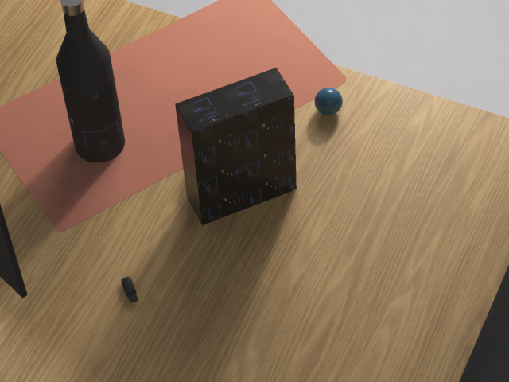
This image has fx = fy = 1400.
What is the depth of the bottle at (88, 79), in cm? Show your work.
Physical size ≈ 7.4 cm
Edge pixels: (61, 85), (113, 75)
Size in the image = √((113 - 61)² + (85 - 75)²) = 53 px
Depth = focal length × physical size / size in the image = 1400 × 7.4 / 53 = 195.5 cm
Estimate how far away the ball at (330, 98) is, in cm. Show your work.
Physical size ≈ 4.2 cm
Edge pixels: (318, 111), (338, 91)
Size in the image = √((338 - 318)² + (111 - 91)²) = 28 px
Depth = focal length × physical size / size in the image = 1400 × 4.2 / 28 = 210.0 cm
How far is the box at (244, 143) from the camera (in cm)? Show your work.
Physical size ≈ 16.5 cm
Edge pixels: (183, 166), (294, 126)
Size in the image = √((294 - 183)² + (166 - 126)²) = 118 px
Depth = focal length × physical size / size in the image = 1400 × 16.5 / 118 = 195.8 cm
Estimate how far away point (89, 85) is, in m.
1.958
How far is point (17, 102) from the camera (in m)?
2.172
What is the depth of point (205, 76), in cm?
219.0
